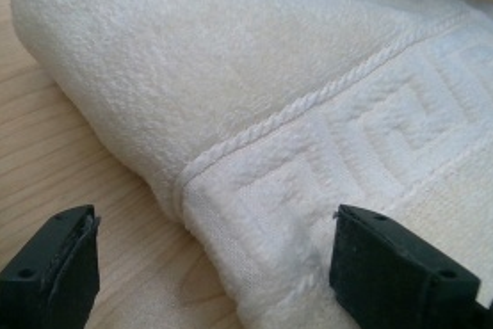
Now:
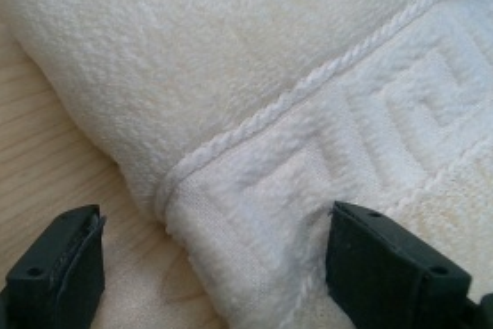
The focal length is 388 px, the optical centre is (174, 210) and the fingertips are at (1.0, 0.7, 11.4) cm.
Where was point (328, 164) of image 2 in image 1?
[316, 175]
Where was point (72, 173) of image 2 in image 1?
[103, 196]
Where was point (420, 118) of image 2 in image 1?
[395, 141]
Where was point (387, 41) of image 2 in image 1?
[363, 78]
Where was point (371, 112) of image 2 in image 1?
[349, 136]
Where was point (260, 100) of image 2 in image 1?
[253, 117]
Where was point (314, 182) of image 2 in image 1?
[306, 187]
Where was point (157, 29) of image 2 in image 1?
[165, 65]
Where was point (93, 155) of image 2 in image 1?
[123, 180]
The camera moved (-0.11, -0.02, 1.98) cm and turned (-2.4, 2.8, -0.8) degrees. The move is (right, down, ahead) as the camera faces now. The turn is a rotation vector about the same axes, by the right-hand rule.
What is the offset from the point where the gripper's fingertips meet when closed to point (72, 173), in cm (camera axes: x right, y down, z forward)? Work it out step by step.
Same point in image 1: (103, 196)
Lens distortion: small, but the parallax is too slight for a reliable depth
Estimated depth ≈ 12.7 cm
Right of the camera = (x − centre x) × depth / focal length = (72 − 174) × 12.7 / 388 = -3.3 cm
Down from the camera = (y − centre y) × depth / focal length = (173 − 210) × 12.7 / 388 = -1.2 cm
Offset = (right, down, depth) − fingertips = (-3.3, -1.2, 12.7) − (1.0, 0.7, 11.4) = (-4.3, -1.9, 1.3) cm
If I closed now, would that point be between the fingertips? no
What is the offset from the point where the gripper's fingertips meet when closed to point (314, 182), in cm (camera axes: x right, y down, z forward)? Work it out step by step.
Same point in image 1: (306, 187)
Lens distortion: small
Without the rotation = (306, 187) rotated by (2.4, -2.8, 0.8) degrees = (286, 173)
Disparity in x = 286 − 314 = -28 px
Pixels from centre = 286 − 174 = 112 px
Depth = (focal length × move right − pixels from centre × move ahead) / disparity = (388 × (-0.11) − 112 × 1.98) / (-28) = (-42.68 − 221.76) / (-28) = -264.44 / (-28) = 9.4 cm
Right of the camera = (x − centre x) × depth / focal length = (314 − 174) × 9.4 / 388 = 3.4 cm
Down from the camera = (y − centre y) × depth / focal length = (182 − 210) × 9.4 / 388 = -0.7 cm
Offset = (right, down, depth) − fingertips = (3.4, -0.7, 9.4) − (1.0, 0.7, 11.4) = (2.4, -1.4, -2.0) cm
If I closed now, would that point be between the fingertips? no
